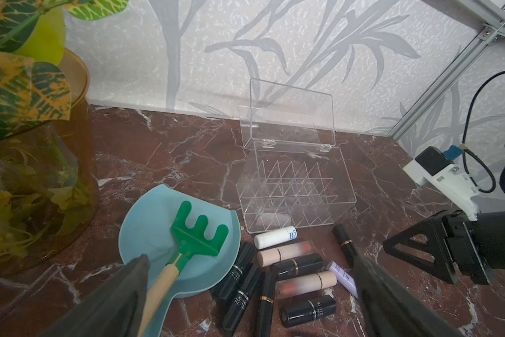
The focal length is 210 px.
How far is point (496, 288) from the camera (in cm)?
41.8
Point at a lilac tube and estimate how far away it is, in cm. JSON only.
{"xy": [347, 281], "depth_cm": 30.6}
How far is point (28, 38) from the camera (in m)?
0.149
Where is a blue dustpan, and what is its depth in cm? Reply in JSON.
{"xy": [145, 236], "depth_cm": 26.6}
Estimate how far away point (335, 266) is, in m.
0.314
